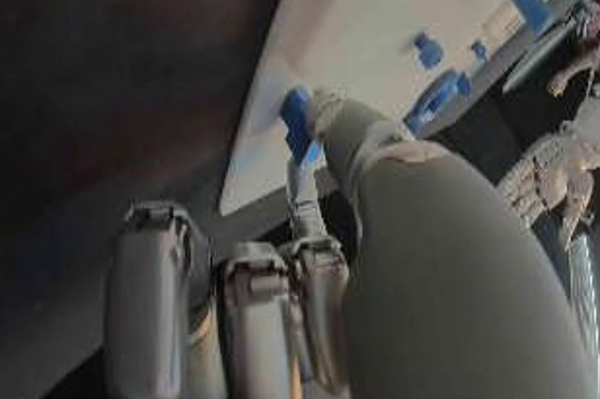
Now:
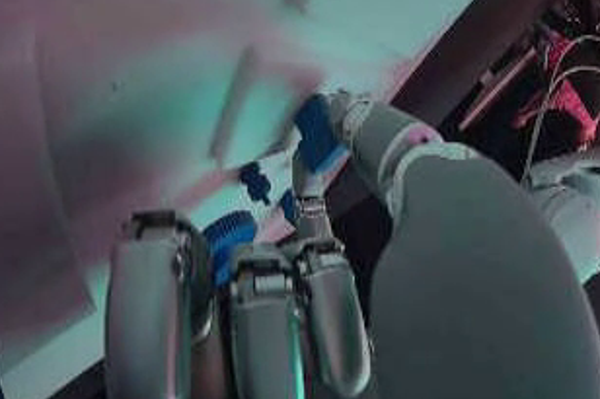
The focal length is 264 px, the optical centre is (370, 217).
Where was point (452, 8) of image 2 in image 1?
out of view
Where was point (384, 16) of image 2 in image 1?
out of view
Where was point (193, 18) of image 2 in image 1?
out of view
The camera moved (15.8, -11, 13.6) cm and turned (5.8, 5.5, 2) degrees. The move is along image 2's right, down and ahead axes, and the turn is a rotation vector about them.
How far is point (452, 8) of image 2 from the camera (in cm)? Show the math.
Match in image 1: out of view, so can't triangulate
Estimated depth ≈ 16.0 cm
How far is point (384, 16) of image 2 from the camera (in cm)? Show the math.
Match in image 1: out of view, so can't triangulate
Estimated depth ≈ 11.6 cm
